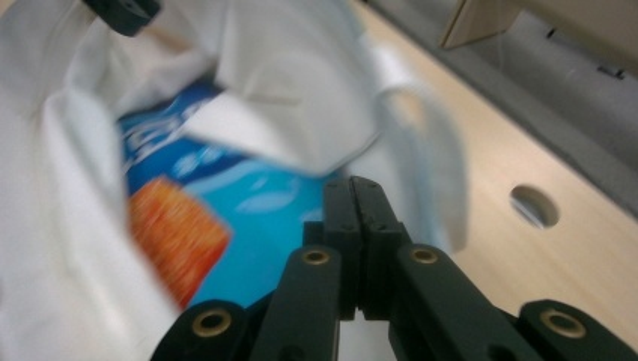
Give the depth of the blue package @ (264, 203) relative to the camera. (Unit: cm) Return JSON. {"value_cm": 17.2}
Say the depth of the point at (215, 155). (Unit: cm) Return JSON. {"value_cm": 19.4}
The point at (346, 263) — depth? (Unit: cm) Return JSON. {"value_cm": 7.7}
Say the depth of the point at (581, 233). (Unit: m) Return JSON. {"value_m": 0.322}
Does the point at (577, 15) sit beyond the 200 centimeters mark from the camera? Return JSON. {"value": false}
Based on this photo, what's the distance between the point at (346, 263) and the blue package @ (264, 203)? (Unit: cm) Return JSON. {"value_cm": 10.1}
